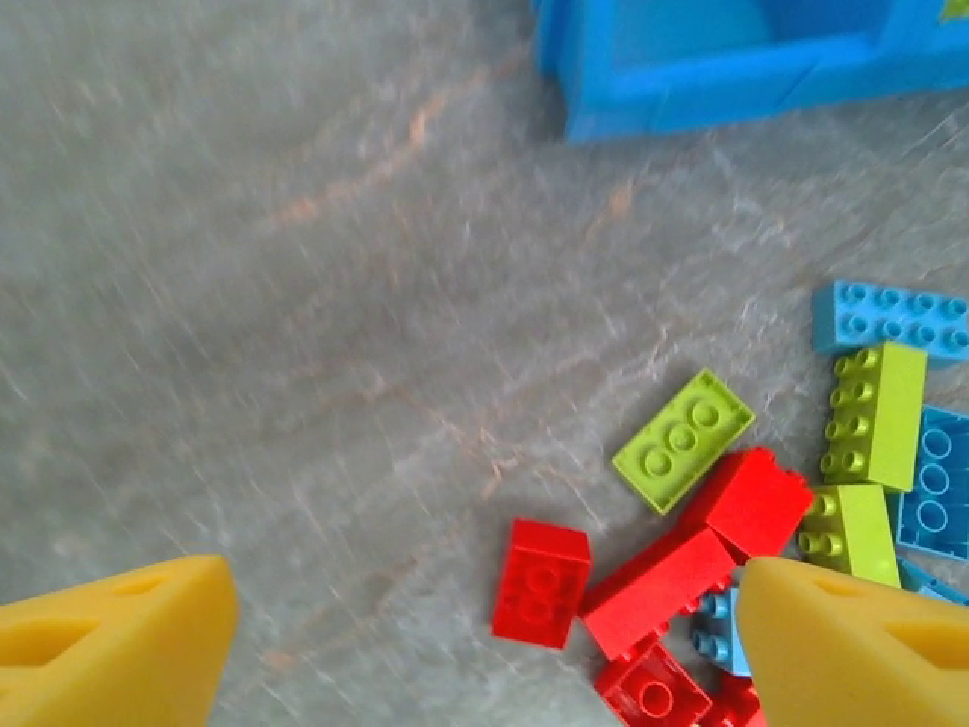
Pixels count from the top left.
Would you say the red lego brick @ 547,571 or the blue brick @ 715,624 is farther from the gripper's fingertips?

blue brick

Which of these two is closer to the gripper's fingertips: the red square @ 644,688 or the blue bin @ 701,61?

red square

